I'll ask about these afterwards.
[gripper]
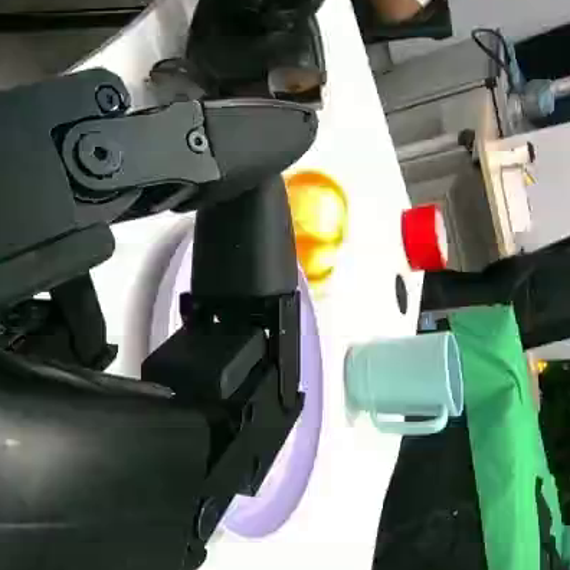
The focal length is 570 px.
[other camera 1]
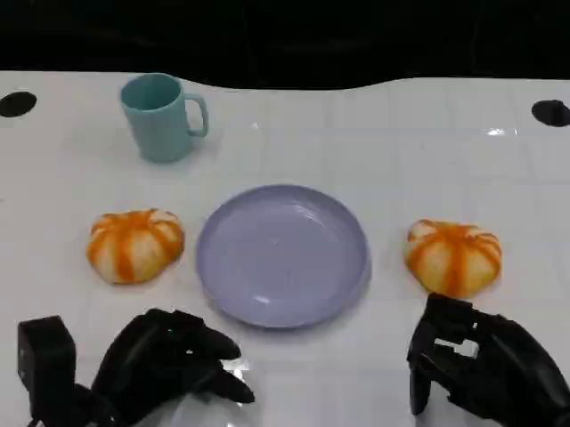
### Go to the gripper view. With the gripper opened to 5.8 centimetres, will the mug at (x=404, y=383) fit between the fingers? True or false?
false

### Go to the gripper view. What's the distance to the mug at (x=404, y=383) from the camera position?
50.8 centimetres

